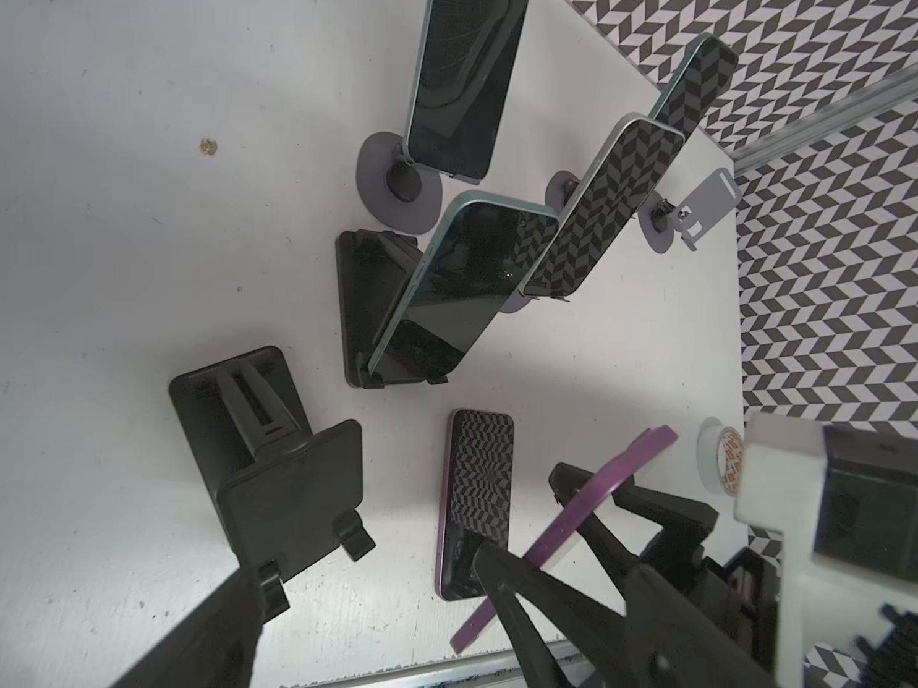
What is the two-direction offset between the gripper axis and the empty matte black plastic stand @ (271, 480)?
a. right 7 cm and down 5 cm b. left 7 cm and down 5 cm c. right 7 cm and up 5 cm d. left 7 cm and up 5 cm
b.
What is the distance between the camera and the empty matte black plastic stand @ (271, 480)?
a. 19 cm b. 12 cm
a.
